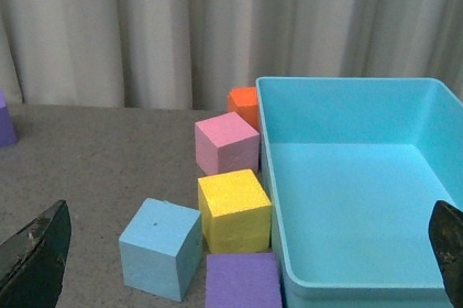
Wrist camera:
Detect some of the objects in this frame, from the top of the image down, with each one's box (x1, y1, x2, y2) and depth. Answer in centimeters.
1. orange cube: [228, 87, 260, 131]; 58.5 cm
2. pink cube: [195, 112, 260, 176]; 50.3 cm
3. yellow cube: [198, 169, 272, 253]; 41.1 cm
4. light blue cube: [119, 198, 202, 301]; 37.6 cm

